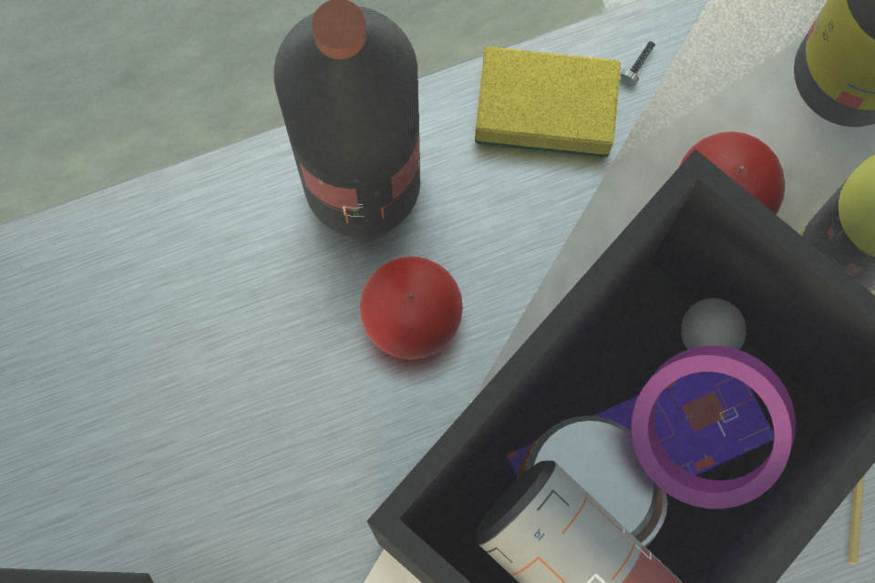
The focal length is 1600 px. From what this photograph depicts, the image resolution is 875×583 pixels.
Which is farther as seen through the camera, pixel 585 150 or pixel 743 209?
pixel 585 150

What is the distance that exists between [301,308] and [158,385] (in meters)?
0.118

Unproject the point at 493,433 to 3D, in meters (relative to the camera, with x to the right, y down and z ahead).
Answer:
(0.038, 0.096, 1.086)

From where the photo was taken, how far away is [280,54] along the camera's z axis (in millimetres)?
970

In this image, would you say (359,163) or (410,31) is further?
(410,31)

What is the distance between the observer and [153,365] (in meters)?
1.170

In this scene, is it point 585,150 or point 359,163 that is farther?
point 585,150

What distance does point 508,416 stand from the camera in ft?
3.579

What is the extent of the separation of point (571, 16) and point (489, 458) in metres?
0.918

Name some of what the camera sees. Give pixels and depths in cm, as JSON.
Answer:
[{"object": "bolt", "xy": [640, 61], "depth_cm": 121.2}, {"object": "bottle", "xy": [352, 117], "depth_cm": 94.9}]

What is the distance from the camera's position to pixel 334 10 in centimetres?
89.9

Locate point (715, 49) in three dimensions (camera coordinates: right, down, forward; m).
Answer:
(0.212, -0.185, 1.221)

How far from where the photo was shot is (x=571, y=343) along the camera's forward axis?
1.093 m

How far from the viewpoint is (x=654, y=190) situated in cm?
119.7

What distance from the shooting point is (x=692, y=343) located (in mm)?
1053

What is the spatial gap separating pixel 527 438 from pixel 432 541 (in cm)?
10.0

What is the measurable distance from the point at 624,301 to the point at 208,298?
0.307 metres

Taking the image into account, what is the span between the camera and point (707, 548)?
1.137 meters
